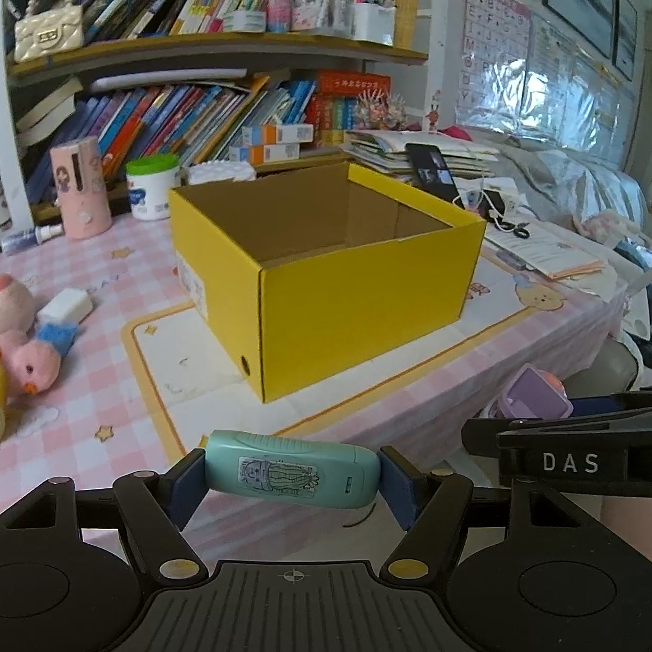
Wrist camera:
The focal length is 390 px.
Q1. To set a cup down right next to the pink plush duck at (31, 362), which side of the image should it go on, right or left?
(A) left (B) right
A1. A

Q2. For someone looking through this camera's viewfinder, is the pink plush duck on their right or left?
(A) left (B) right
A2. A

